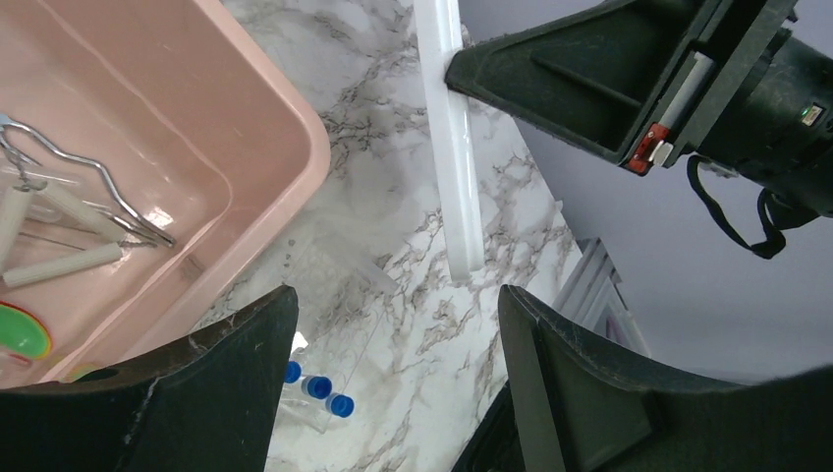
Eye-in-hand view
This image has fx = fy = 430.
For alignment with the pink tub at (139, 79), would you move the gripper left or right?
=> Confirmed: left.
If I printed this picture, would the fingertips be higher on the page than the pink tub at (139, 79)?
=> No.
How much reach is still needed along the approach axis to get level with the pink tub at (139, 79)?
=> 15.2cm more.
